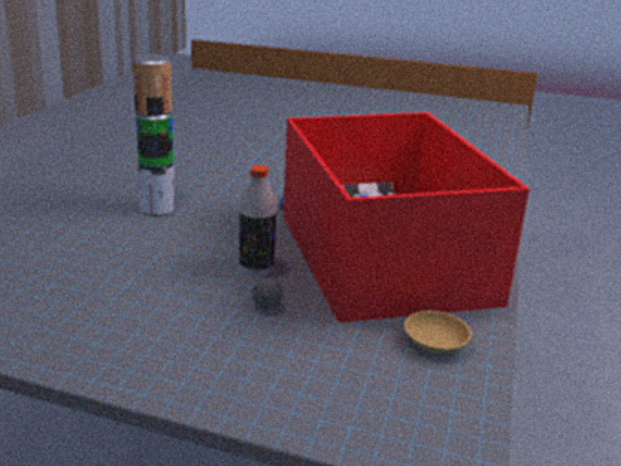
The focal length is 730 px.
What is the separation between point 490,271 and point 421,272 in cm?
12.2

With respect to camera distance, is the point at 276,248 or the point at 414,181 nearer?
the point at 276,248

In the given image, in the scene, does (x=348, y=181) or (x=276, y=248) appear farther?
(x=348, y=181)

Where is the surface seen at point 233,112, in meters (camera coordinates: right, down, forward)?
(-0.231, -0.362, 2.182)

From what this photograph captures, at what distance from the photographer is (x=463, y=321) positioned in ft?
3.91

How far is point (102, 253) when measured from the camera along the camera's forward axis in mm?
1373

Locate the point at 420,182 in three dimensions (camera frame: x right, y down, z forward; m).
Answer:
(0.232, -0.107, 1.580)

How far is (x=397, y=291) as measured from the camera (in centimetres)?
121.6

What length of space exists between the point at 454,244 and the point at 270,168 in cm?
70.5

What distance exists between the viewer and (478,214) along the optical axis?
1.19 m

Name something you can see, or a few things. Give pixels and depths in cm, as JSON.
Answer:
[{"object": "bowl", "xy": [438, 332], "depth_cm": 120.1}, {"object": "ball", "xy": [267, 293], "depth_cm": 120.5}, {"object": "can", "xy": [153, 84], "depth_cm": 139.3}]

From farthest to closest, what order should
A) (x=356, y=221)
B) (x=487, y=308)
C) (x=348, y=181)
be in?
(x=348, y=181), (x=487, y=308), (x=356, y=221)

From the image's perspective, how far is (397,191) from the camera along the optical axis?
159.1 centimetres

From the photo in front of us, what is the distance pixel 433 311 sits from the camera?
1.21 m

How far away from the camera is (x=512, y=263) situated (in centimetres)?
124.9

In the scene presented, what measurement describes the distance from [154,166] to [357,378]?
0.64 metres

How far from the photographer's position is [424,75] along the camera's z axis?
242.4 centimetres

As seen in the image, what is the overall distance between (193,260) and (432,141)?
0.54 meters
